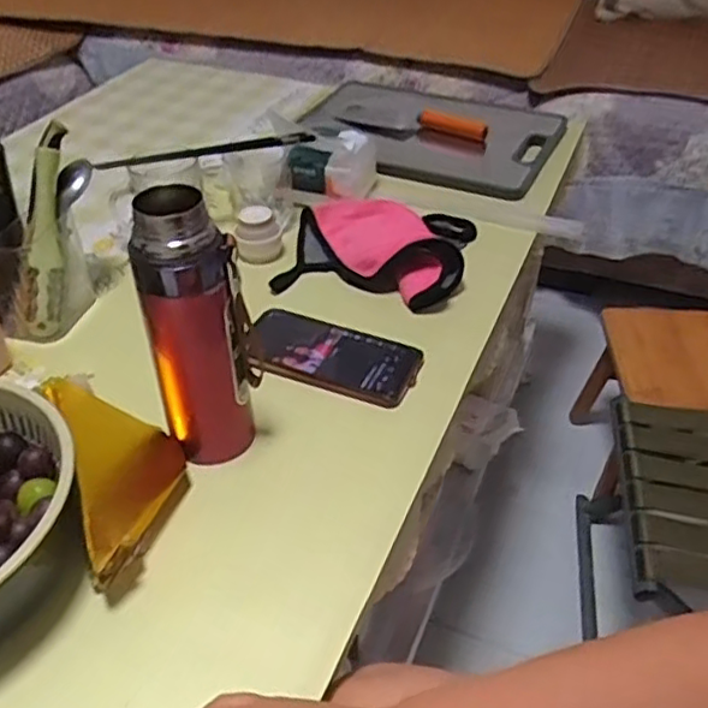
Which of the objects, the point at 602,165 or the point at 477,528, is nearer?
the point at 477,528

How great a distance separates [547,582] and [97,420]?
76.4 centimetres

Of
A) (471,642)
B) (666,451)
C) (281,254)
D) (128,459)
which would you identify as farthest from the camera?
(471,642)

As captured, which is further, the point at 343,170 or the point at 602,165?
the point at 602,165

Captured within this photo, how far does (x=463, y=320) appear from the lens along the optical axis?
0.755 metres

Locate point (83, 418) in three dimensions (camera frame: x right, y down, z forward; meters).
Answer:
(-0.202, 0.049, 0.553)

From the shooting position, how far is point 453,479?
1025 mm

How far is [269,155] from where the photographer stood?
82.7 centimetres

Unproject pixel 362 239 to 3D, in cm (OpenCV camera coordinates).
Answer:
(0.9, -12.1, 78.4)

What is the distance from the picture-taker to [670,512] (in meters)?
0.828

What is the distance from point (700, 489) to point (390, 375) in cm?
45.2

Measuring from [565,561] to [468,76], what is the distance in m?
0.932

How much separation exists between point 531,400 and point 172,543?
0.961 metres

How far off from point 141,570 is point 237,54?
1330mm

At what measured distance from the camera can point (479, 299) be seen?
774mm

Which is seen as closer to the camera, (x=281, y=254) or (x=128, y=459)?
(x=128, y=459)

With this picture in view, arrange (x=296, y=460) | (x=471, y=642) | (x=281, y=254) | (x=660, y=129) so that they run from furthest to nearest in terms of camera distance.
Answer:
(x=660, y=129), (x=471, y=642), (x=281, y=254), (x=296, y=460)

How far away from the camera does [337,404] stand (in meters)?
0.641

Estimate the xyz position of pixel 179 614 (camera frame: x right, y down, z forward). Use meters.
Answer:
(-0.121, 0.182, 0.515)

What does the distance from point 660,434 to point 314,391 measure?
0.504 metres

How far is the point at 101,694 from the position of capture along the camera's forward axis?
1.510 ft

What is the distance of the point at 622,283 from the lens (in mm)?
1524

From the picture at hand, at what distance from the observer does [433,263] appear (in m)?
0.730
